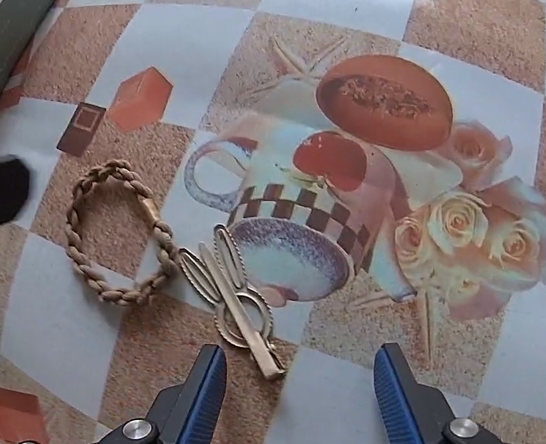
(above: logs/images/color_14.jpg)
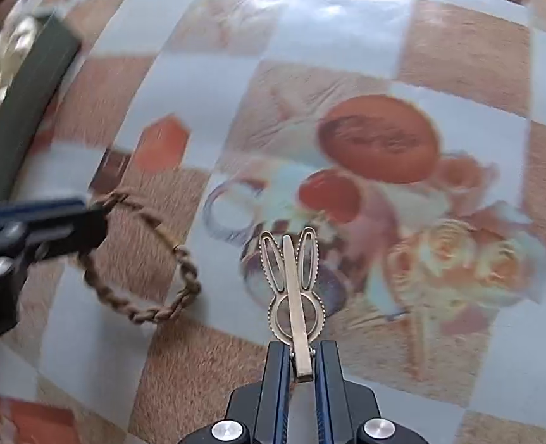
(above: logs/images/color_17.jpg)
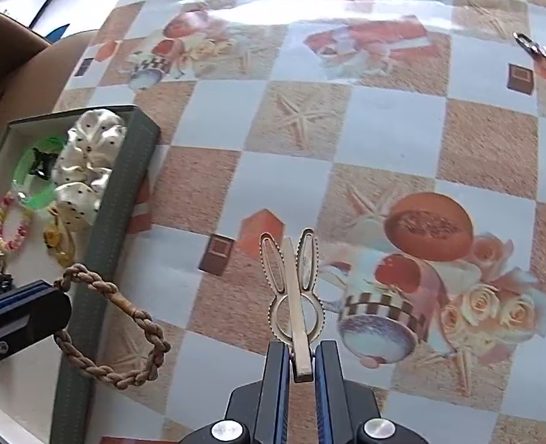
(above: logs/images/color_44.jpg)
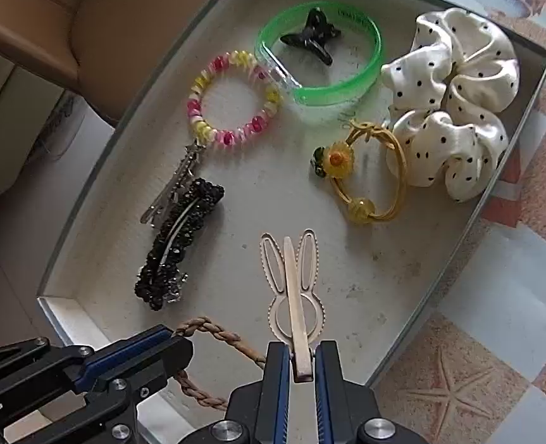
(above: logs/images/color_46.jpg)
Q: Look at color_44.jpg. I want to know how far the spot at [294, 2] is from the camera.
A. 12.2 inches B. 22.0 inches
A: A. 12.2 inches
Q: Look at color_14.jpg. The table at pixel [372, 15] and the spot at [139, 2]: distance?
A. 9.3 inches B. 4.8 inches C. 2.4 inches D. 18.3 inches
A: B. 4.8 inches
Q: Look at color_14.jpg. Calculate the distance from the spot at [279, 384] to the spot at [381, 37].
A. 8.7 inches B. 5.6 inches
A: B. 5.6 inches
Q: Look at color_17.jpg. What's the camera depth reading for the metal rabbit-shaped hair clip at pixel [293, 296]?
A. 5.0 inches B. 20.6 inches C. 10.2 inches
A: A. 5.0 inches
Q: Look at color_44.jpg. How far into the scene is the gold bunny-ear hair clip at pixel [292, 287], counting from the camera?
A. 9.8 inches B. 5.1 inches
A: B. 5.1 inches
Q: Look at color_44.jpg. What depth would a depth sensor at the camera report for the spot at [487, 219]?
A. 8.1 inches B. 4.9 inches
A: A. 8.1 inches
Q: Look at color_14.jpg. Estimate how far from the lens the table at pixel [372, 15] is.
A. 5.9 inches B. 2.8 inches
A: A. 5.9 inches
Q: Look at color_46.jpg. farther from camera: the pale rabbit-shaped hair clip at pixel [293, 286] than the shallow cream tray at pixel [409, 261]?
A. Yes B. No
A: B. No
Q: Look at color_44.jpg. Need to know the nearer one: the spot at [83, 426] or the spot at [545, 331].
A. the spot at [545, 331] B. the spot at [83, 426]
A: A. the spot at [545, 331]
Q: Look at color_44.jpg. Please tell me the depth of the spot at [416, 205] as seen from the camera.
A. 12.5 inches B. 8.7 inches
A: B. 8.7 inches
